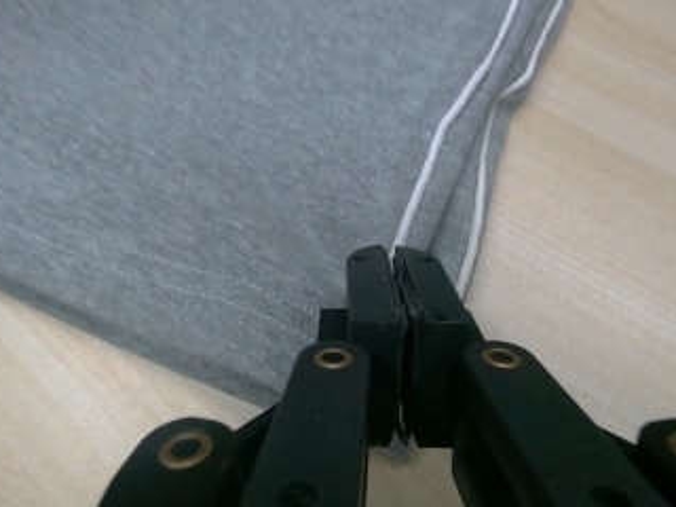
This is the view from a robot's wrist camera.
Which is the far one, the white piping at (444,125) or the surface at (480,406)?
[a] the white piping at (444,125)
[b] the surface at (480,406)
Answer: a
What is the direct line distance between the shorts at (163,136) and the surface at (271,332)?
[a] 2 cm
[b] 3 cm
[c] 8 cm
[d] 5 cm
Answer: c
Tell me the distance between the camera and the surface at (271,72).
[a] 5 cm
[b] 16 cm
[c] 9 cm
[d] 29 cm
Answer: b
